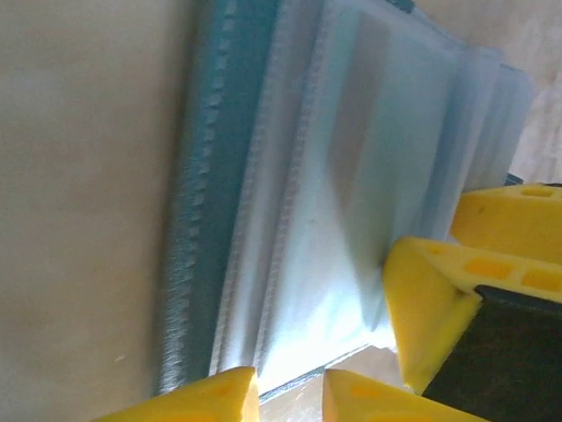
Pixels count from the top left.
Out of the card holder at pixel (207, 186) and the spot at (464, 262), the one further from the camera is the spot at (464, 262).
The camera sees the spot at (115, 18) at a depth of 0.066 metres.
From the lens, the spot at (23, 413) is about 0.071 metres away.
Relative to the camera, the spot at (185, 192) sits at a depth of 0.080 metres.
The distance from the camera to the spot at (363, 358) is 0.156 metres.
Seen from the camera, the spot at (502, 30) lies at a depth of 0.166 metres.
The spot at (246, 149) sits 0.084 metres from the camera.
